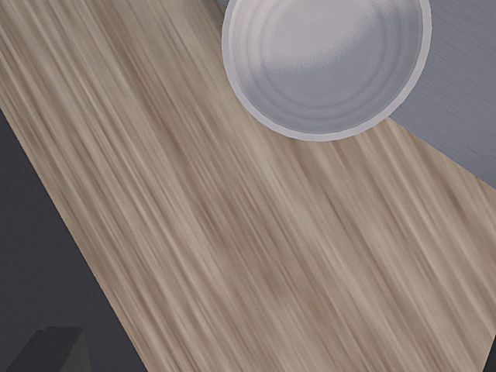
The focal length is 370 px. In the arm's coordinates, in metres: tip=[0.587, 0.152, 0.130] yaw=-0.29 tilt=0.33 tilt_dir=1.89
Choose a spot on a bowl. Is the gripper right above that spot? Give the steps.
Bowl: at (324, 61)
Going straight down, the gripper lands at: (304, 244)
Offset right in the image ≈ 0.006 m
Offset up in the image ≈ 0.083 m
Image right, in the arm's axes = (cos(yaw), sin(yaw)) = (cos(-0.29), sin(-0.29)) = (0.958, -0.286)
Image up, in the arm's axes = (-sin(yaw), cos(yaw)) = (0.286, 0.958)
Move = offset right * image right + offset up * image up = 0.006 * (0.958, -0.286) + 0.083 * (0.286, 0.958) = (0.029, 0.078) m
New position = tip + move = (0.587, 0.152) + (0.029, 0.078) = (0.616, 0.230) m
Length of the move = sqrt(0.029^2 + 0.078^2) = 0.083 m
Lined up (within 0.02 m)? 0.083 >= 0.02, so no
